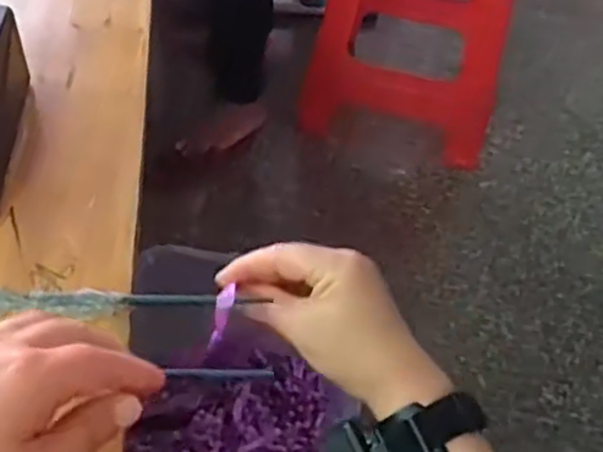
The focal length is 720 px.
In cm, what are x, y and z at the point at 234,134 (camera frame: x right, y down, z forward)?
(-14.2, -18.9, 148.4)

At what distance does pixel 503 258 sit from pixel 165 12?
35.44 inches

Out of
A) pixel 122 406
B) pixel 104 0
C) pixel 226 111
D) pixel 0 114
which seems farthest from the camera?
pixel 226 111

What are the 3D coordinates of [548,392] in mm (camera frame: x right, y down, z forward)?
(421, 286, 1268)

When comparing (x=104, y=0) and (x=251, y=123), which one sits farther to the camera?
(x=251, y=123)

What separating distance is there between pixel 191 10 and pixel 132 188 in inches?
46.97

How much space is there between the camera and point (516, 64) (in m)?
1.81

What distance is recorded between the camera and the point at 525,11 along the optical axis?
2.08 m

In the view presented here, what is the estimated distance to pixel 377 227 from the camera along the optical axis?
147.8 cm

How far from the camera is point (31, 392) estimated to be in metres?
0.28

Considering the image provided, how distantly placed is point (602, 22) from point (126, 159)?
195.3cm

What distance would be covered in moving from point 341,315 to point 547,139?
55.65 inches

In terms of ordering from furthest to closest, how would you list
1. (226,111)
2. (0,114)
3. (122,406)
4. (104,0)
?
1. (226,111)
2. (104,0)
3. (0,114)
4. (122,406)

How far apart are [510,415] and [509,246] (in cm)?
39.9

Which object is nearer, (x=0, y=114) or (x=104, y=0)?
(x=0, y=114)

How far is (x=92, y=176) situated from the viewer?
0.49 metres

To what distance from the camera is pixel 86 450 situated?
1.014ft

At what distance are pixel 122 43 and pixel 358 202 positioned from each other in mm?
975

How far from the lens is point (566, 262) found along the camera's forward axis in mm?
1486

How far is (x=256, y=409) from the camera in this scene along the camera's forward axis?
1.04 m

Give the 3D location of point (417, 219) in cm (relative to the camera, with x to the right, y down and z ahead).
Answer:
(23.4, -1.4, 149.3)

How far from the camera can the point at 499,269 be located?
4.734 ft
